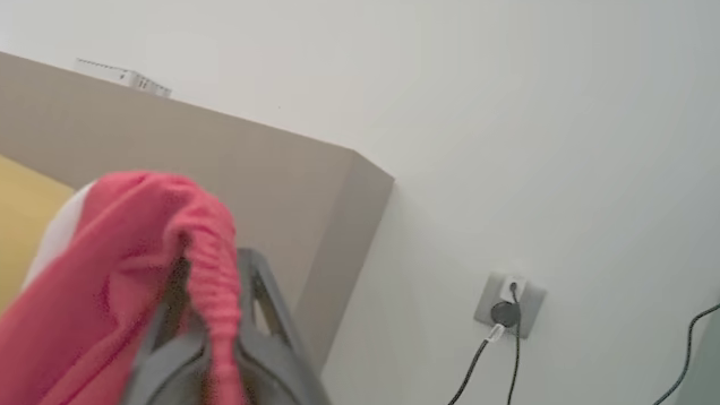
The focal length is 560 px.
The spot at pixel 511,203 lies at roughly 40.7in from the camera.
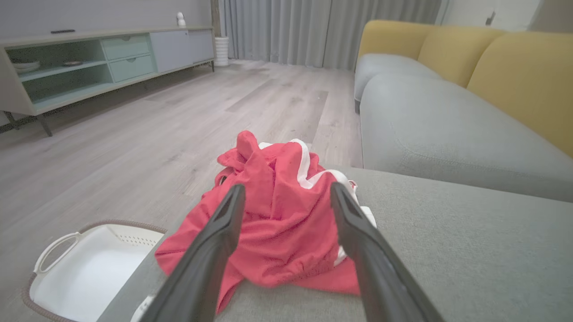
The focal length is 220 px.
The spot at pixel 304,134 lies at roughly 56.3in from the camera.
